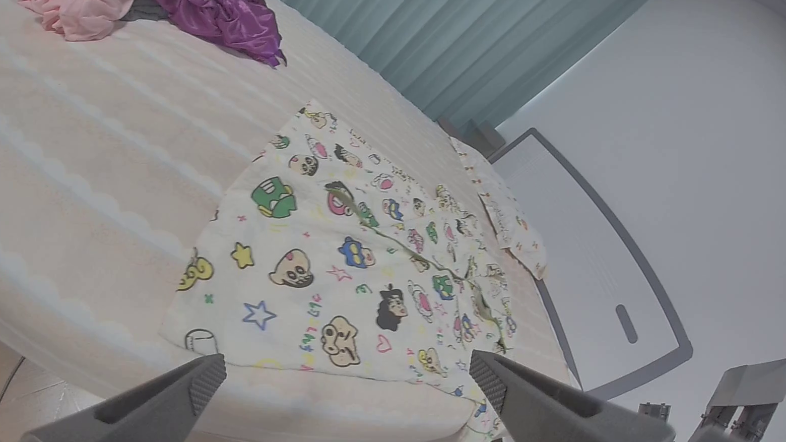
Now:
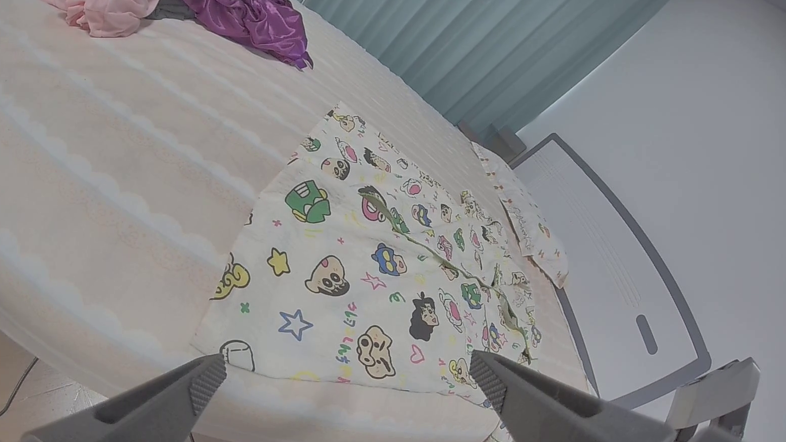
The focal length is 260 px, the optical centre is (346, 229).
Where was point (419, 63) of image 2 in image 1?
[399, 59]
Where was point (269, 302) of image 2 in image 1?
[233, 294]
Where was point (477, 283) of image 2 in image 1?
[450, 275]
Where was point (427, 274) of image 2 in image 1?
[395, 266]
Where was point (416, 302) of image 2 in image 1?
[383, 293]
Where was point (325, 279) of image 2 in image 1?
[290, 272]
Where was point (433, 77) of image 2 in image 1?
[412, 73]
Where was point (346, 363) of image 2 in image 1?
[310, 351]
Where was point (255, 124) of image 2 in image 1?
[225, 123]
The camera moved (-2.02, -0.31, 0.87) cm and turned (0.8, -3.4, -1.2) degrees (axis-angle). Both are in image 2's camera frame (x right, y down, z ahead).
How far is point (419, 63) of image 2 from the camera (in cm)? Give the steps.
Same point in image 1: (399, 59)
Lens distortion: too large to triangulate
Estimated depth ≈ 142.5 cm
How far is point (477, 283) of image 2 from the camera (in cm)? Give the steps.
Same point in image 1: (450, 275)
Lens distortion: too large to triangulate
Estimated depth ≈ 41.5 cm
